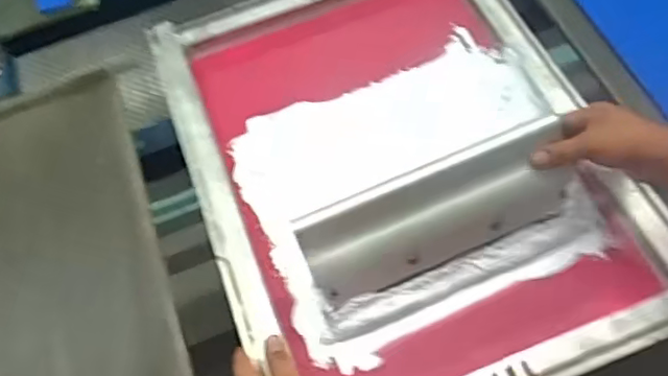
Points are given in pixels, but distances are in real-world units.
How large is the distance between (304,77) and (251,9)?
0.405 ft

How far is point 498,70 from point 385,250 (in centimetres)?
33.1

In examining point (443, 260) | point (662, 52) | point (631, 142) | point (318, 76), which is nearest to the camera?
point (631, 142)

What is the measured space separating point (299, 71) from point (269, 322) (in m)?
0.377

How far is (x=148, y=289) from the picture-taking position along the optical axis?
85.7 centimetres

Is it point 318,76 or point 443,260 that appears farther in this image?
point 318,76

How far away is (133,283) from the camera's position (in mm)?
854

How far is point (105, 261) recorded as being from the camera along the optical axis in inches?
33.48

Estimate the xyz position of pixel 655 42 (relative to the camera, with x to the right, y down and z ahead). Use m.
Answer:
(0.512, -0.231, 1.034)

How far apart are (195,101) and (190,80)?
0.128 ft

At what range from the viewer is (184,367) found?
0.737 metres

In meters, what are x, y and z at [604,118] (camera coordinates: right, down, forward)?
(0.268, -0.069, 0.644)

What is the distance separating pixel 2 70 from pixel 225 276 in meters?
0.544

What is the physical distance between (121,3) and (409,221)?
2.419 ft

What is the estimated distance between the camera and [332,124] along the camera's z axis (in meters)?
0.861

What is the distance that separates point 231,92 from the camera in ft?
2.949

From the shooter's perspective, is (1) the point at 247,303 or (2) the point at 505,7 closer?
(1) the point at 247,303

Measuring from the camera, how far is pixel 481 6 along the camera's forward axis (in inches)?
34.40

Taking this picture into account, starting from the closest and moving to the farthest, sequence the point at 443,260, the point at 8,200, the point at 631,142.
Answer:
1. the point at 631,142
2. the point at 443,260
3. the point at 8,200

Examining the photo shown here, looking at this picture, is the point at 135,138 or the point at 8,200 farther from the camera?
the point at 135,138

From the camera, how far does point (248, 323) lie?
69.8 cm

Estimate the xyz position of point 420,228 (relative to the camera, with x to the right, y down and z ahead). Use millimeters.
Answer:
(89, 42, 674)

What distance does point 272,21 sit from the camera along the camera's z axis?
0.916 m
